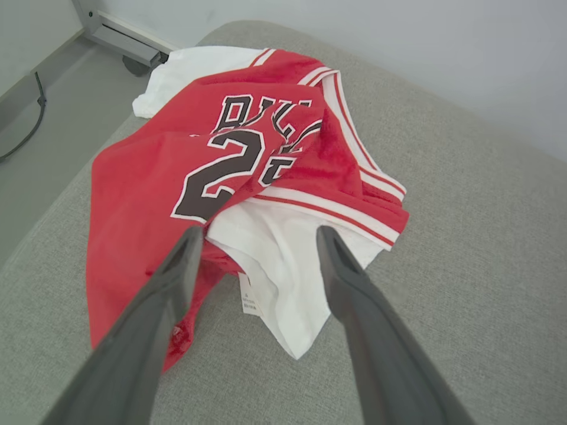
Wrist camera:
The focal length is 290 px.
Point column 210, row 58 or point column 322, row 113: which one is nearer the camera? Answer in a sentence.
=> Of point column 210, row 58 and point column 322, row 113, nearest the camera position is point column 322, row 113.
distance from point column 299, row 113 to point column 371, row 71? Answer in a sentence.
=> Point column 299, row 113 and point column 371, row 71 are 16.8 cm apart.
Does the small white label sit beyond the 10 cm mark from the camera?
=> Yes.
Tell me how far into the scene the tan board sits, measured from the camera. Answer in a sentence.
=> I can't answer that: there isn't a tan board in the photo.
